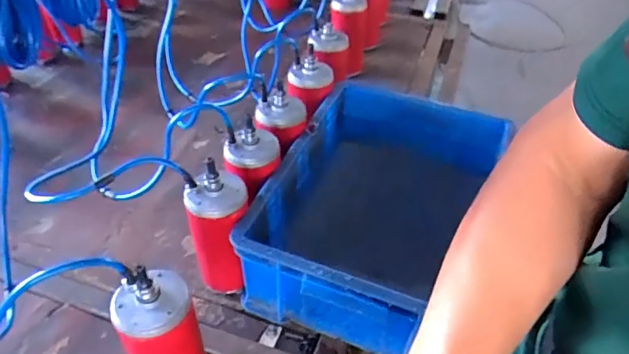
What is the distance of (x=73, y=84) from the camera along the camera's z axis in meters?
1.10

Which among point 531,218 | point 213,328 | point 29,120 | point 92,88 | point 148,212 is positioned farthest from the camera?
point 92,88

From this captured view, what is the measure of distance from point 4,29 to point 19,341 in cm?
38.5

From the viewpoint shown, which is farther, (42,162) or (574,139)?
(42,162)

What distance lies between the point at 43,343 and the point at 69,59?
0.73m

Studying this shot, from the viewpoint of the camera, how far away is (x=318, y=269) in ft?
1.72

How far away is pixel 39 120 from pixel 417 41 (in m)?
0.91

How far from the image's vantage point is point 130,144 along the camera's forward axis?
954 mm

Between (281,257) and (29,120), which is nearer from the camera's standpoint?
(281,257)

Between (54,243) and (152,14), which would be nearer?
(54,243)

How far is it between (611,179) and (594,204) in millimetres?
22

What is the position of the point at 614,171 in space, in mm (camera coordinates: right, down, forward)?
(218, -4, 347)

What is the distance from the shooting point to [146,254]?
707 mm

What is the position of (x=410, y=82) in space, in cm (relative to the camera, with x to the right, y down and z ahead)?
(23.0, -22.8, 114.6)

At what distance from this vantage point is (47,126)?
96.6cm

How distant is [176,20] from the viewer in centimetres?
142.5

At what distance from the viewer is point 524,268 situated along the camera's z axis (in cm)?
36.3

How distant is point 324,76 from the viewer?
0.80 m

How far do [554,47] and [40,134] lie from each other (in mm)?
2482

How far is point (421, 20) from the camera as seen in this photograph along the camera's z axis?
1332mm

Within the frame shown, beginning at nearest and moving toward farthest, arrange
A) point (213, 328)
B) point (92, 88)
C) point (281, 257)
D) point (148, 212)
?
point (281, 257), point (213, 328), point (148, 212), point (92, 88)

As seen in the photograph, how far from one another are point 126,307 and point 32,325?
26.3cm

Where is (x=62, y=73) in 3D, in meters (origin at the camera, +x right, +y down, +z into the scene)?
(-0.589, -0.242, 1.101)
